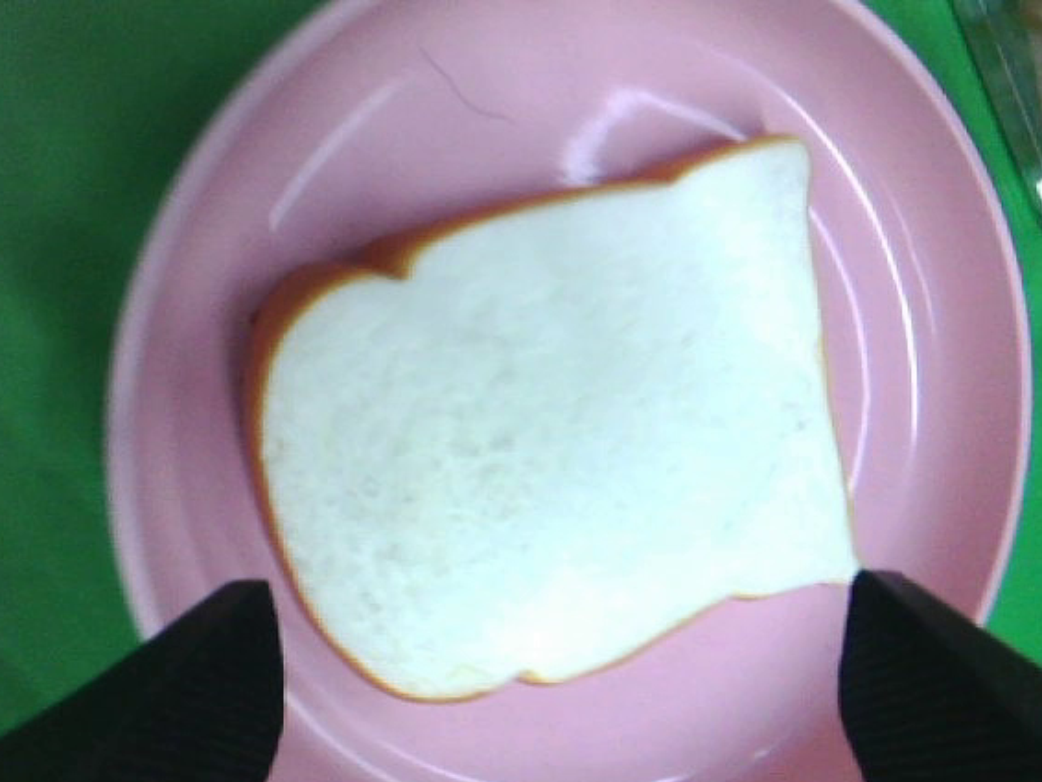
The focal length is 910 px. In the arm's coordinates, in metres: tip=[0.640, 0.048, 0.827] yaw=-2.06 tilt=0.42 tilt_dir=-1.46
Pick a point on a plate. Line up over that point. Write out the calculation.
Plate: at (696, 762)
Where the gripper would land: (441, 519)
Offset right in the image ≈ 0.070 m
Offset up in the image ≈ -0.072 m
Image right, in the arm's axes = (cos(yaw), sin(yaw)) = (cos(-2.06), sin(-2.06)) = (-0.470, -0.883)
Image up, in the arm's axes = (-sin(yaw), cos(yaw)) = (0.883, -0.470)
Move = offset right × image right + offset up × image up = 0.070 × (-0.470, -0.883) + (-0.072) × (0.883, -0.470) = (-0.096, -0.028) m
New position = tip + move = (0.640, 0.048) + (-0.096, -0.028) = (0.544, 0.020) m
Length of the move = √((-0.096)² + (-0.028)²) = 0.100 m
Lined up to begin with (within 0.02 m)? 0.100 ≥ 0.02, so no
